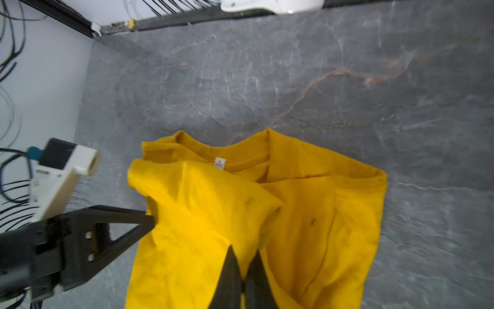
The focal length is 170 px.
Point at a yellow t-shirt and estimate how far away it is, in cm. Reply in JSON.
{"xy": [292, 202], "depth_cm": 14.7}
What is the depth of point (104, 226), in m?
0.190
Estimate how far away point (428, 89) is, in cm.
12.5
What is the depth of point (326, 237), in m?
0.136
